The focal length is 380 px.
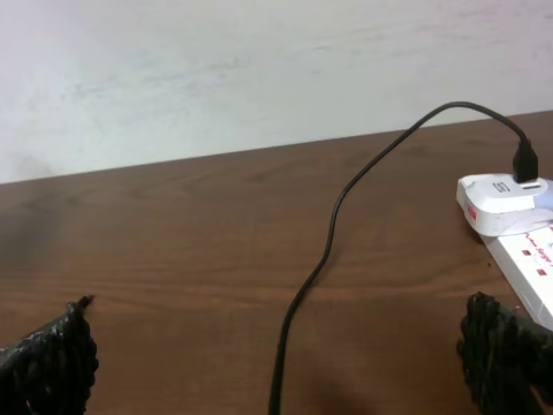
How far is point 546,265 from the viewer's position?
0.918ft

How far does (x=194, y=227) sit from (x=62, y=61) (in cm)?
37.4

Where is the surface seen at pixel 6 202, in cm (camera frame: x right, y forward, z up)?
(-48.1, 64.8, 0.9)

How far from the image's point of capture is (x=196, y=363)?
0.962 ft

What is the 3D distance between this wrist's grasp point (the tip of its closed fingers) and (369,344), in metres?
0.210

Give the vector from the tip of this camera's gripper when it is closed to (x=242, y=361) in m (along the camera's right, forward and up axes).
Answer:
(-0.024, 0.193, -0.084)

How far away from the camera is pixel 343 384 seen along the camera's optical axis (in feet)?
0.843

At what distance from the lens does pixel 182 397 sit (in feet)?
0.890

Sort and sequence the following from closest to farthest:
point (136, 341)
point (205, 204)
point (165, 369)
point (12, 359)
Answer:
1. point (12, 359)
2. point (165, 369)
3. point (136, 341)
4. point (205, 204)

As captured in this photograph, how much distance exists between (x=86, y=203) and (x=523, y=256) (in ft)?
1.871

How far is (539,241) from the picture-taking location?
11.77 inches

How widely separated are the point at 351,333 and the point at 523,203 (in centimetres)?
17.3

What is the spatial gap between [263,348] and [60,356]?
23.1 cm

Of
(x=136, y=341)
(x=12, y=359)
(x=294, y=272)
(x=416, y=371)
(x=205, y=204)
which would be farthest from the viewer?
(x=205, y=204)

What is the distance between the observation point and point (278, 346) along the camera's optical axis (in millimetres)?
293

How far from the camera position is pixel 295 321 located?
1.020 ft

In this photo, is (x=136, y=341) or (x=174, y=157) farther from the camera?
(x=174, y=157)

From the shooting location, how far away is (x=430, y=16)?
511mm

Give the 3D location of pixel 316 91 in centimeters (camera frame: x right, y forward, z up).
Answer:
(6.1, 57.7, 17.9)

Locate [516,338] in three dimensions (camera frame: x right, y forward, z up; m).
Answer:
(0.050, 0.078, -0.027)

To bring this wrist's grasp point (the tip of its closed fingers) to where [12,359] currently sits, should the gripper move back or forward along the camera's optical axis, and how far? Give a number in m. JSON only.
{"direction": "back", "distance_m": 0.024}

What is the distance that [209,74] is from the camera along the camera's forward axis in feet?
1.891

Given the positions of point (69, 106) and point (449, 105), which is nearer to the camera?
point (449, 105)

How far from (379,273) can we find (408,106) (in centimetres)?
34.0

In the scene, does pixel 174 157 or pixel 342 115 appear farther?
pixel 174 157

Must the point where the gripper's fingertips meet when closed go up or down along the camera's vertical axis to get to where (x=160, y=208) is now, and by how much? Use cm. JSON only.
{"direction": "up", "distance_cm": 3.4}

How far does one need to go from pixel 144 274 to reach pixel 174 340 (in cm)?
10.9
